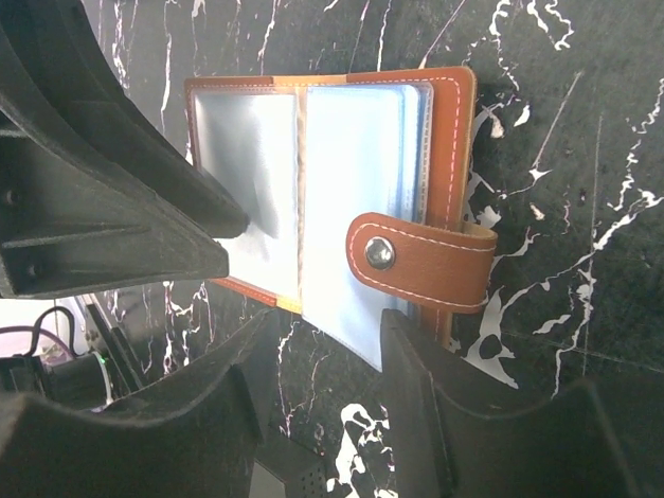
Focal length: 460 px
> Is the fingertip distance to the wallet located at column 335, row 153 shorter than 3 cm? (yes/no)
No
